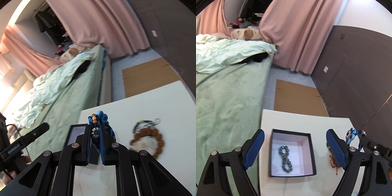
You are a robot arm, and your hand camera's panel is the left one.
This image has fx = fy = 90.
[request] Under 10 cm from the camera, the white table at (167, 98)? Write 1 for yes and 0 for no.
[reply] 0
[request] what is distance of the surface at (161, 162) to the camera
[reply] 13.5 cm
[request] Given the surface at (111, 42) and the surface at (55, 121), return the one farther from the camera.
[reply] The surface at (111, 42)
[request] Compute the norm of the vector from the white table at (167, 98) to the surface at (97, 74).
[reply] 62.9 cm
